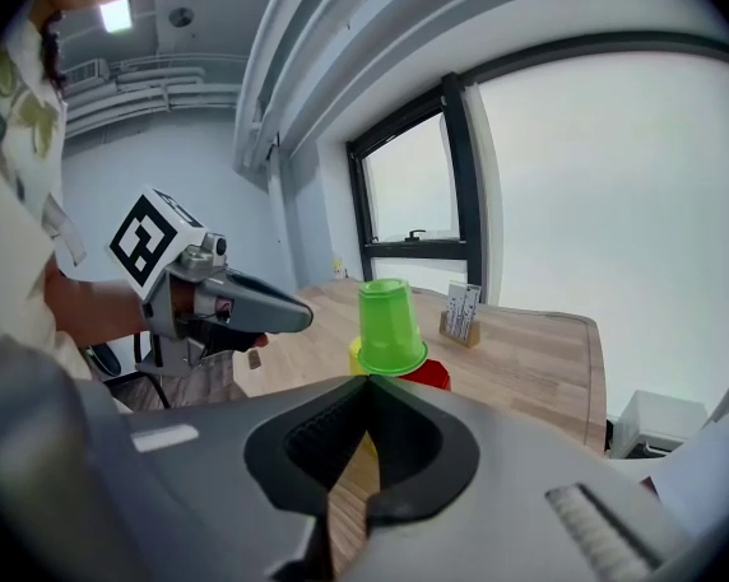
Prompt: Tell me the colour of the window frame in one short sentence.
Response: The window frame is black.

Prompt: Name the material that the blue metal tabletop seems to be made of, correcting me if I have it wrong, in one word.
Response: Wood

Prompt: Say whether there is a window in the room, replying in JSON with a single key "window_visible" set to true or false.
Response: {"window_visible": true}

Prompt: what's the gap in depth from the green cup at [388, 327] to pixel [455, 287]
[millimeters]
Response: Approximately 294 millimeters

